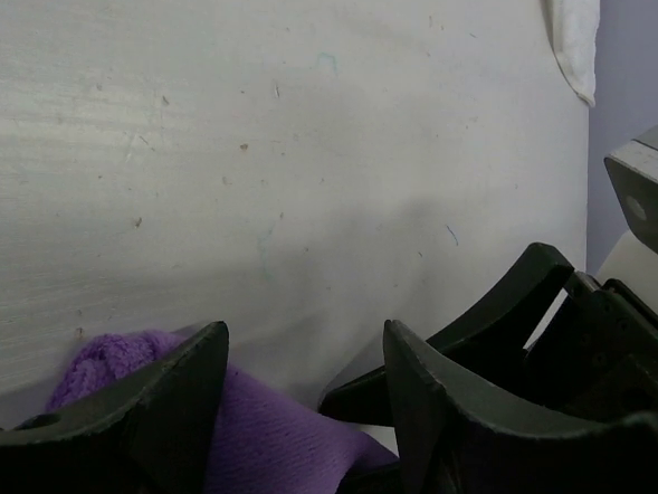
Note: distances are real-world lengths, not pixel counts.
The distance of the spot at (56, 236) from the spot at (107, 169) is about 24mm.
The photo places the spot at (599, 142) at a depth of 651mm.
Checking the spot at (476, 243) against the spot at (56, 236), the farther from the camera turns out to be the spot at (476, 243).
The nearer to the camera, of the spot at (107, 169) and the spot at (257, 264), is the spot at (107, 169).
The spot at (600, 359) sits 153mm from the camera.
The distance between the lens and the spot at (207, 102) is 151mm.
